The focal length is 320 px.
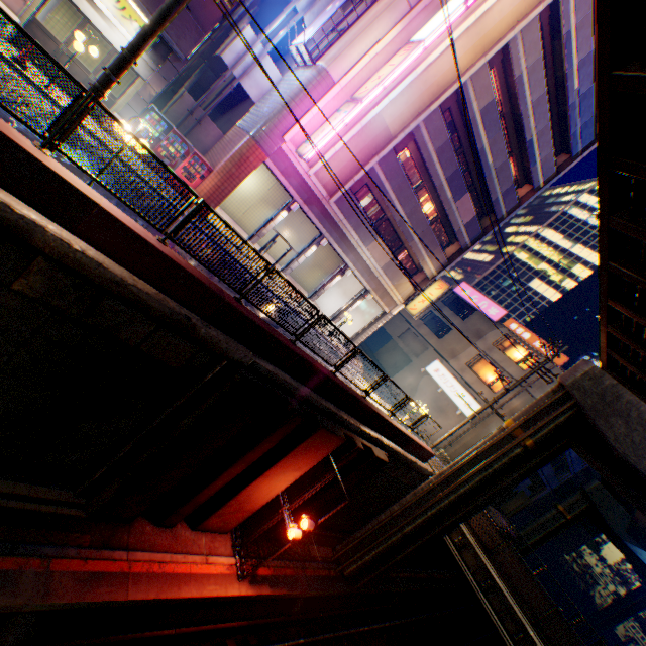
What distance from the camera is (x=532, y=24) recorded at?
1653 centimetres

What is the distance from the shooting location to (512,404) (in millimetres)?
26047

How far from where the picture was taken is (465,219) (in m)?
22.3

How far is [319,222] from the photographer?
18.8 m

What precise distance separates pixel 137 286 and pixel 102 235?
108cm

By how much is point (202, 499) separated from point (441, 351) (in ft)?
88.1

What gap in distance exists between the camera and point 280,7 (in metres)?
23.7

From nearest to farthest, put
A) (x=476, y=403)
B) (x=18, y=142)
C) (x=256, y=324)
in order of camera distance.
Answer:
(x=18, y=142) < (x=256, y=324) < (x=476, y=403)

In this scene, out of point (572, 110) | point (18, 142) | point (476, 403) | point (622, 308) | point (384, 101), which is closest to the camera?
point (18, 142)

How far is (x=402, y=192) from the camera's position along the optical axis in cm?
1936

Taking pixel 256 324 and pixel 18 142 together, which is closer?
pixel 18 142

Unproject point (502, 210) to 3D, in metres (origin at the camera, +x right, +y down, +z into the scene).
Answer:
(12.73, -8.00, 22.95)

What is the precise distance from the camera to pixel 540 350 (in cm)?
2680

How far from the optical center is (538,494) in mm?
35562

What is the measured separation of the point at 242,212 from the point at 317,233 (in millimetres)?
6418

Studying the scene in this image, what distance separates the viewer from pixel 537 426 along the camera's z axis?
47.0ft

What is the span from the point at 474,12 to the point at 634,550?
41146 mm

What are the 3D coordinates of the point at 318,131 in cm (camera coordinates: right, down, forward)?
(-22, -916, 1547)

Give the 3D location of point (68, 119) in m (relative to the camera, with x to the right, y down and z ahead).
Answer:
(-4.22, -3.37, 5.35)

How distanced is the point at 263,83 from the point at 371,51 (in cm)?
672

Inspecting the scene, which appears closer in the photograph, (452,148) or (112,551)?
(112,551)

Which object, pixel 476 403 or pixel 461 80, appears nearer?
pixel 461 80

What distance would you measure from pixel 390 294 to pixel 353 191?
7.88 meters
